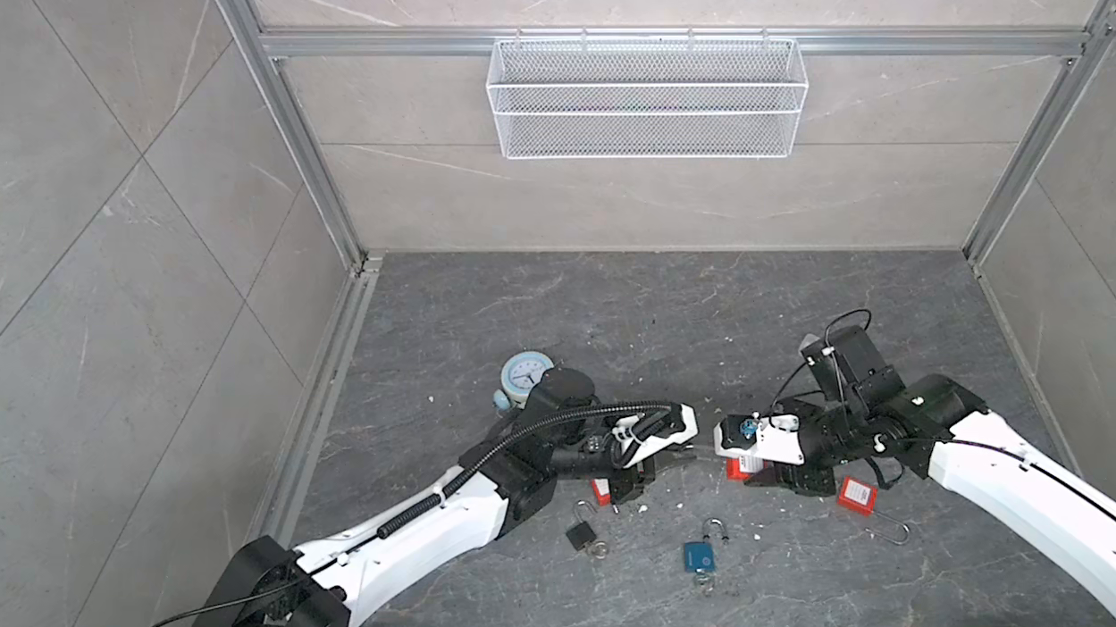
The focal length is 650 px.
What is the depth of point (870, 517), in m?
0.905
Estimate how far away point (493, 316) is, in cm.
114.1
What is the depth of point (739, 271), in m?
1.213
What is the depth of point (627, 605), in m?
0.837
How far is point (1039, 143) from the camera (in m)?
1.057
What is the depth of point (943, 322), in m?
1.141
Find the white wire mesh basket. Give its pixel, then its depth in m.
(720, 96), 0.918 m
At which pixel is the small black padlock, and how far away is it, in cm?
(582, 534), 89.3 cm
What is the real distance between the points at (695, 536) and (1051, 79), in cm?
87.6
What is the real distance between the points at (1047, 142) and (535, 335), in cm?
89.8
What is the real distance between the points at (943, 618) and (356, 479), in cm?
81.9
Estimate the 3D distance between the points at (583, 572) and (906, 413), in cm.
49.7
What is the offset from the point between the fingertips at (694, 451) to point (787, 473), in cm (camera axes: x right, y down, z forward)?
9.4, 0.9, -7.1
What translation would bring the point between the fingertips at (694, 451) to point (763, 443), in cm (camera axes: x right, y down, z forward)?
6.0, -3.2, -11.0
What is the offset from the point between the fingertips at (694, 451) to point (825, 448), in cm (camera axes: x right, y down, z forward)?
12.5, -2.6, -10.4
